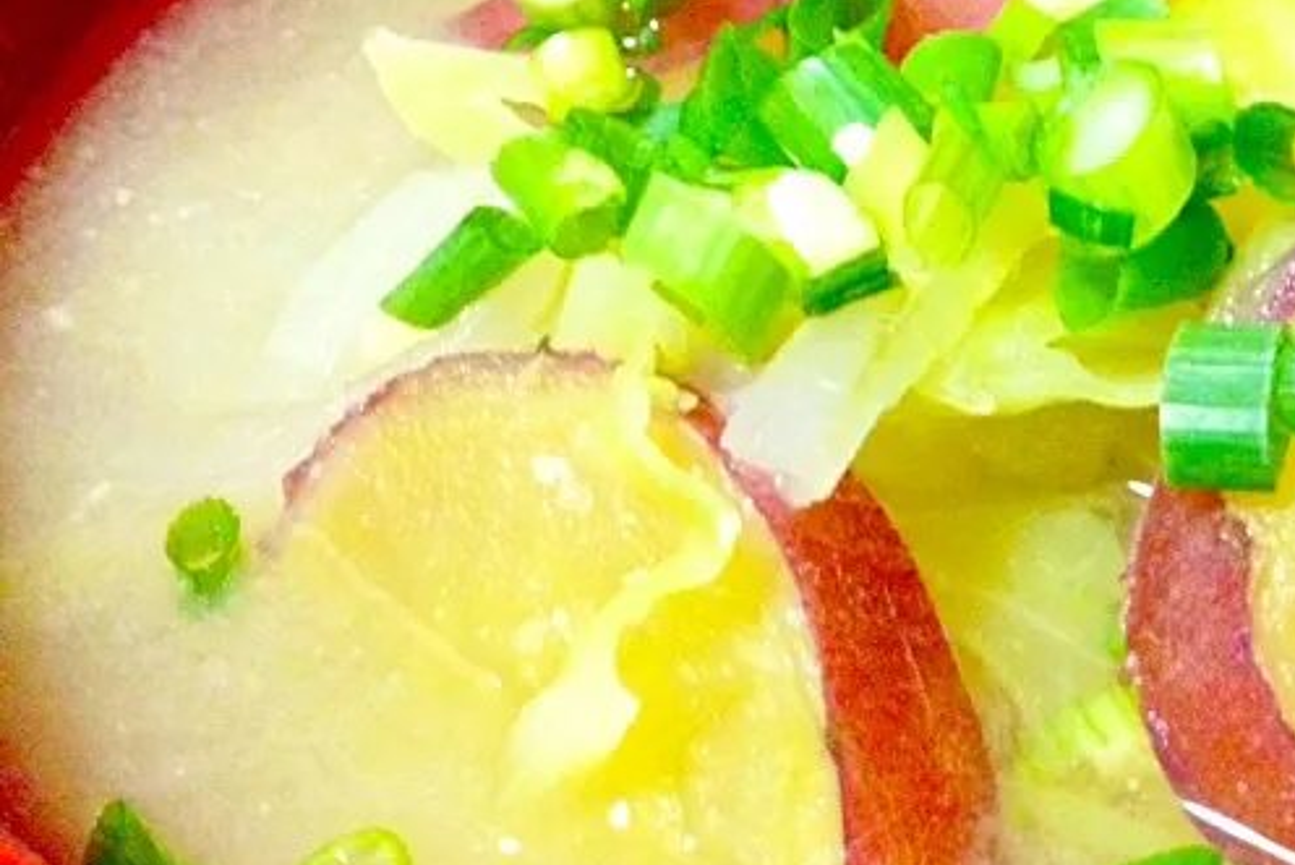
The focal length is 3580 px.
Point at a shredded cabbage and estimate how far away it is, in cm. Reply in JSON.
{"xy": [640, 591], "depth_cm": 19.5}
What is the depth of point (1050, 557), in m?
0.212
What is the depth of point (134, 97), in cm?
24.9
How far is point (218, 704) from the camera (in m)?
0.210
